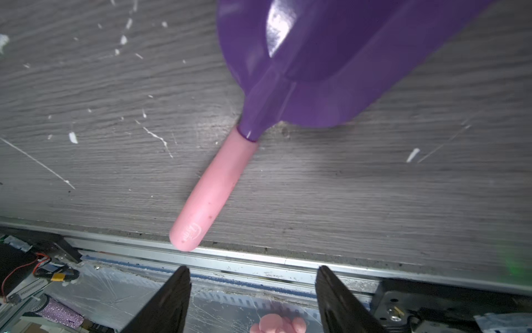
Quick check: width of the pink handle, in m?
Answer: 0.021
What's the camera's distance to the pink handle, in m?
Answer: 0.112
